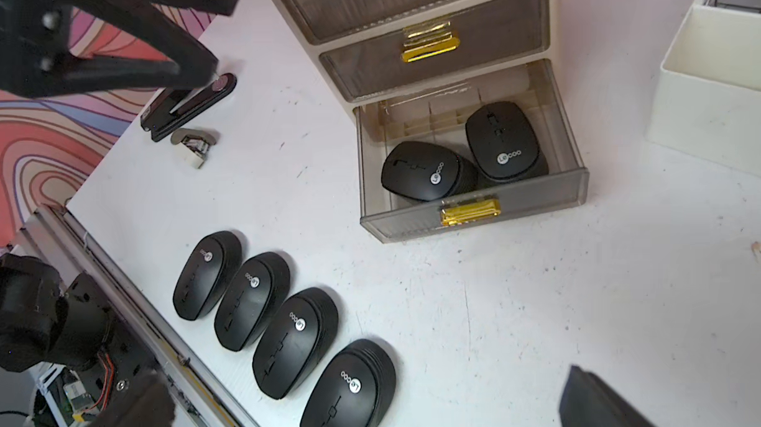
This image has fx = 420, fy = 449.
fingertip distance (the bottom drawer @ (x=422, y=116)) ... 397 millimeters
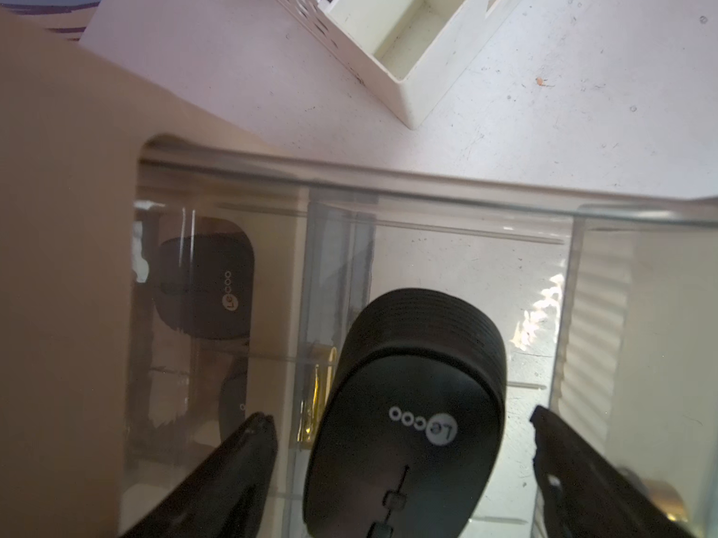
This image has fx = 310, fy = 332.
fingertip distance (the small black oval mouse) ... 13 millimeters
